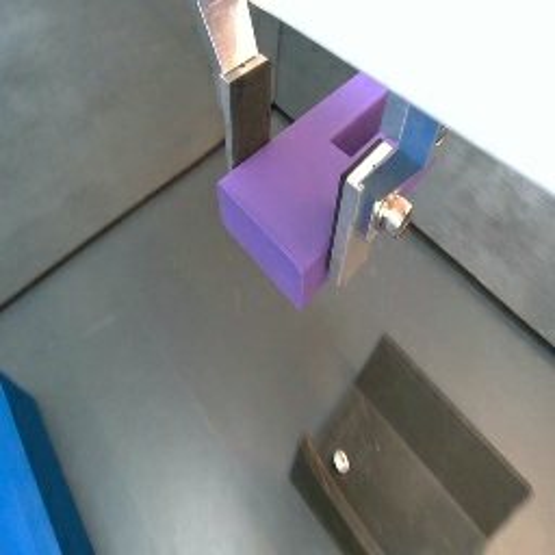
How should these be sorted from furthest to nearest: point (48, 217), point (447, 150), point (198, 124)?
point (198, 124) > point (447, 150) > point (48, 217)

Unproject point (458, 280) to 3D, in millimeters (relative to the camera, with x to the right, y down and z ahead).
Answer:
(186, 1, 334)

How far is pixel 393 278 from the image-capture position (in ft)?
1.091

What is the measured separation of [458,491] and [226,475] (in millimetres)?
168

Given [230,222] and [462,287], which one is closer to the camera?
[230,222]

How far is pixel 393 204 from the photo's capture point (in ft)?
0.345

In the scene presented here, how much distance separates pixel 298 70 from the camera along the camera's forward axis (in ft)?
1.363

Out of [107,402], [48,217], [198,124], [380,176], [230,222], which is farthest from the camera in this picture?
[198,124]

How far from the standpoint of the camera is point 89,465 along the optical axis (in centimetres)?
25.1

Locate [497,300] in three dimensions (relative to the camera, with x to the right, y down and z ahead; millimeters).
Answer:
(218, 15, 324)

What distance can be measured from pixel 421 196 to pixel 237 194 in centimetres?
26.5

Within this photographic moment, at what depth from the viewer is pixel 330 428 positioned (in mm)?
262

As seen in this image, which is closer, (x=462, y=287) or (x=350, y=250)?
(x=350, y=250)

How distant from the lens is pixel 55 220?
31.5 centimetres

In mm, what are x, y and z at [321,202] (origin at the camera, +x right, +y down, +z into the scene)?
(21, -24, 143)

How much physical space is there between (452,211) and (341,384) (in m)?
0.175

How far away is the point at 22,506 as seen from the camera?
194 mm

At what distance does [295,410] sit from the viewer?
273 mm

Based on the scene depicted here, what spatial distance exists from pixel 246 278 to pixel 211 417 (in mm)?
104

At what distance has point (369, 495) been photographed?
9.53 inches

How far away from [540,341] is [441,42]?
1.087 ft

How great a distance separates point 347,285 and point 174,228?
0.591 feet

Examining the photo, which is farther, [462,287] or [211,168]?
[211,168]
